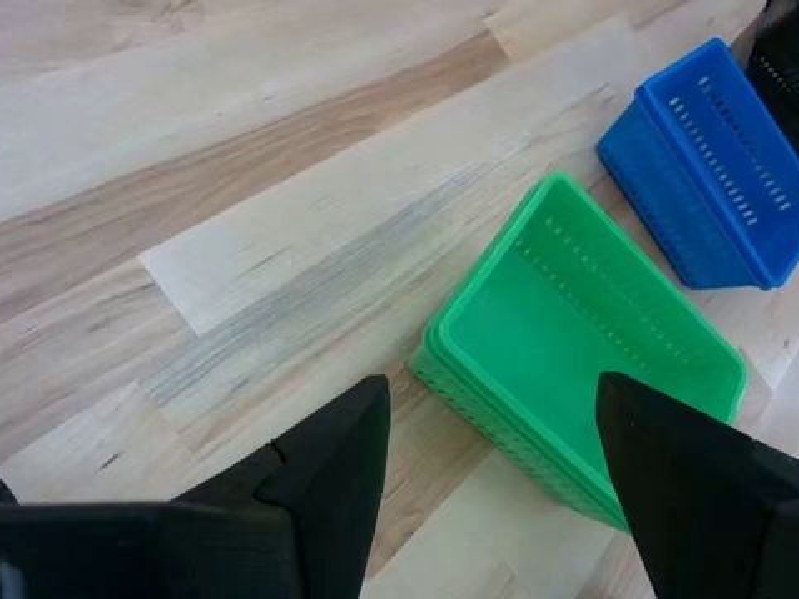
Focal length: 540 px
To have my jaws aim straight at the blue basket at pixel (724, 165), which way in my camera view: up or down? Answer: Up
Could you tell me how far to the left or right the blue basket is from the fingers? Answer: Right 206 mm
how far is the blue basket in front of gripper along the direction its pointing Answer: 330 mm
